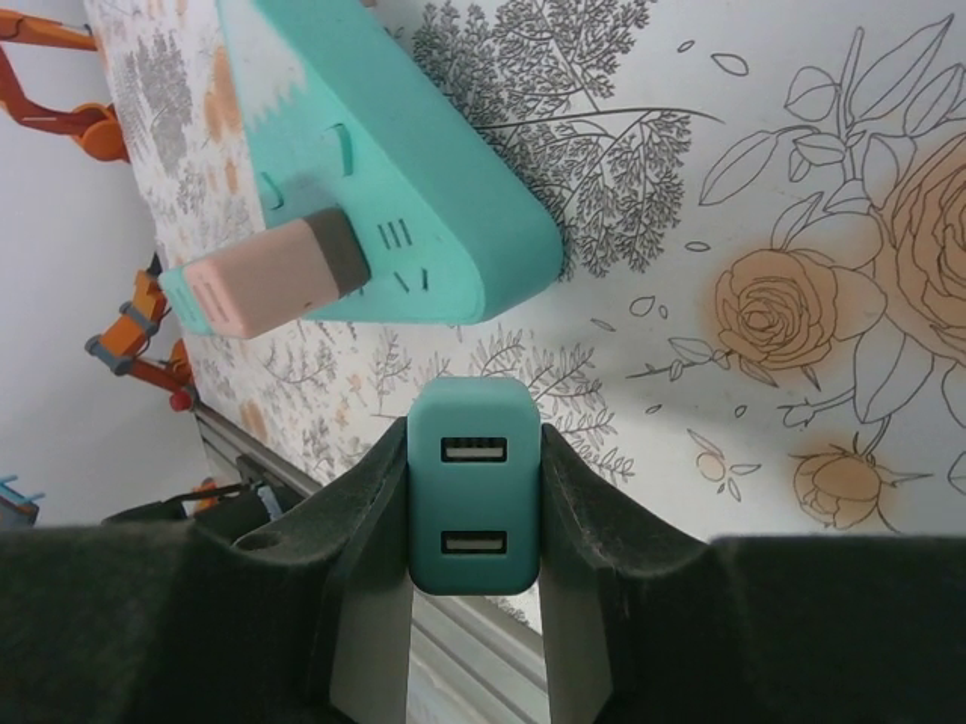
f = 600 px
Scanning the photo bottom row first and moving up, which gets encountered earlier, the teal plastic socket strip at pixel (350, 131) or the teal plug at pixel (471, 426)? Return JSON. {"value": "the teal plug"}
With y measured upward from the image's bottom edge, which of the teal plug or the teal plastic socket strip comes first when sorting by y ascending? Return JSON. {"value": "the teal plug"}
